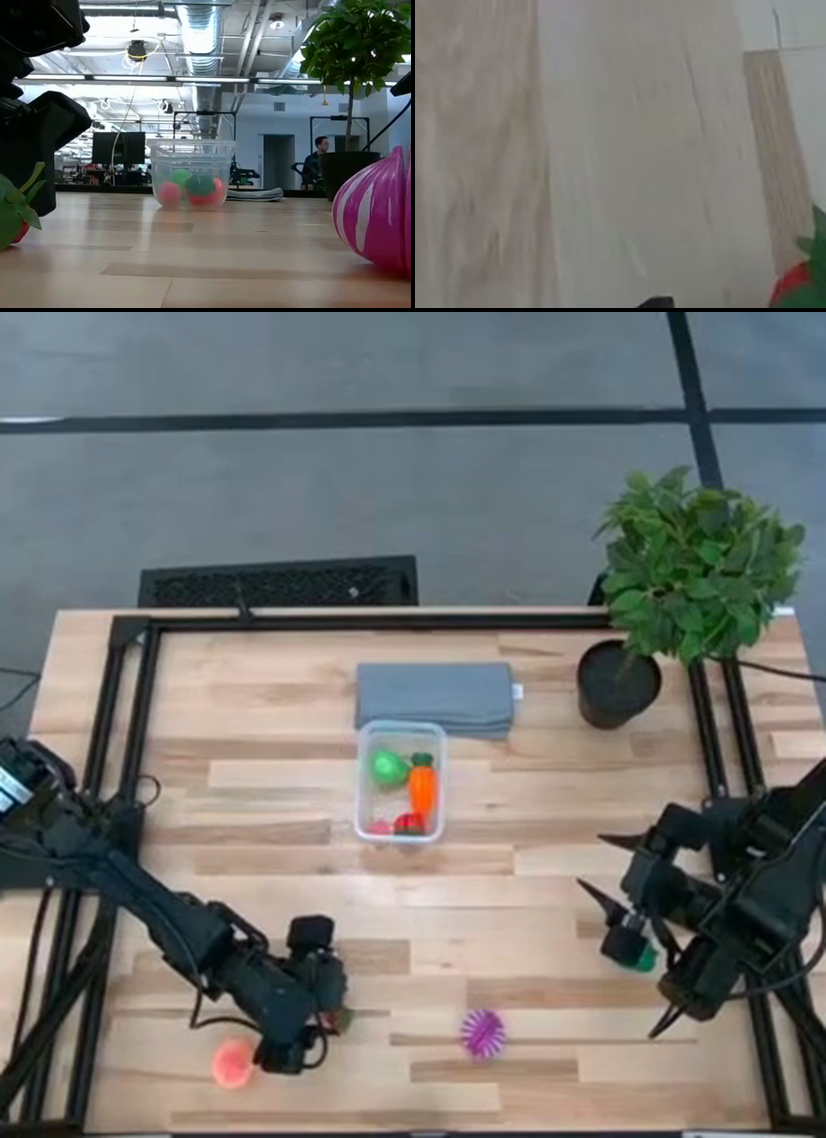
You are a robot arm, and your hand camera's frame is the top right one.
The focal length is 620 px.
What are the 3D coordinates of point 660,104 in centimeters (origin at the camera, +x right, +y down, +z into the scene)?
(0.9, -1.1, 13.9)

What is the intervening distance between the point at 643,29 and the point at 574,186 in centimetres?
4.0

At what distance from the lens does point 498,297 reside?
0.127 m

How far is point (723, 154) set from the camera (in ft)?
0.438

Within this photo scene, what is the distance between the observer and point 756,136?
0.440 feet

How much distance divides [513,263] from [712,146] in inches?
1.86

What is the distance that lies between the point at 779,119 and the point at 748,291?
39 mm

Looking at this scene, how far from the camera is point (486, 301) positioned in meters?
0.127

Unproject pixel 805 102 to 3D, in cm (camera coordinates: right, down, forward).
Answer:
(4.1, -1.2, 13.6)

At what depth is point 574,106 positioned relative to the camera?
0.141 meters

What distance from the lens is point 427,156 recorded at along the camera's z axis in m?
0.140

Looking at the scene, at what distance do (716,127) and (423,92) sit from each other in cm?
6.2

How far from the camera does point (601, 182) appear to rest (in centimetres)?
13.4

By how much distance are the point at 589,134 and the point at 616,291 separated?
3.4 centimetres

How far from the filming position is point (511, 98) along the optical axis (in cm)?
14.3

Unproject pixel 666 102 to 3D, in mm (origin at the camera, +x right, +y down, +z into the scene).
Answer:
(11, -11, 139)

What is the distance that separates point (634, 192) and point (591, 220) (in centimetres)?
1.0

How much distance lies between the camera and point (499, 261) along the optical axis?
0.426ft
